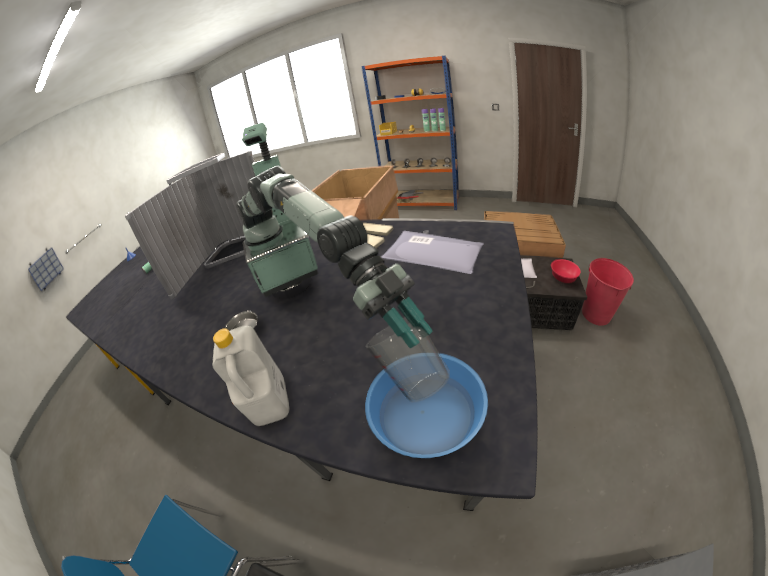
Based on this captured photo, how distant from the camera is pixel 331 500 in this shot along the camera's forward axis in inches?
44.46

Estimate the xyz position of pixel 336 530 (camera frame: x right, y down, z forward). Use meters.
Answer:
(-0.218, 1.114, 1.004)

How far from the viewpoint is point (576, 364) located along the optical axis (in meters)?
1.487

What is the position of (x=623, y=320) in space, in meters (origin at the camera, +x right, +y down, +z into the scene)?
(1.772, 0.240, 1.642)

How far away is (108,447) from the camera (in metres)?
1.293

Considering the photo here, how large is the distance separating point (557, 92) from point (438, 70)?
139.5 centimetres

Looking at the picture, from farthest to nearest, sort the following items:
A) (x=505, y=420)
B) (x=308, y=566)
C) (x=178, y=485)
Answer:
(x=178, y=485), (x=308, y=566), (x=505, y=420)

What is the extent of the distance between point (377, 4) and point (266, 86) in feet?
6.282

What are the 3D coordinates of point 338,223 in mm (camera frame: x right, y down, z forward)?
(-81, -115, 509)

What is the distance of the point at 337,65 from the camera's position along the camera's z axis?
9.474 ft

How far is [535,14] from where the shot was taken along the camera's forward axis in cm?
188.0

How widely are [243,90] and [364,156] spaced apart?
86.99 inches

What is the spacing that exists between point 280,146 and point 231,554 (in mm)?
4538

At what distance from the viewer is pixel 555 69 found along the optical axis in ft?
7.141

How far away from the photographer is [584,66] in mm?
2004

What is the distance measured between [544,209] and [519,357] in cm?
304.1

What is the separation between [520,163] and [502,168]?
0.864ft

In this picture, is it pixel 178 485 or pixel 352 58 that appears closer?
pixel 178 485

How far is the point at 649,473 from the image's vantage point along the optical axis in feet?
2.723

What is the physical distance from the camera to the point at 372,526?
3.316ft

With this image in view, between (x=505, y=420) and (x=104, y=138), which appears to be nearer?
(x=505, y=420)

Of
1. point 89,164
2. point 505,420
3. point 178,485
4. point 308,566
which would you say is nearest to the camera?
point 505,420
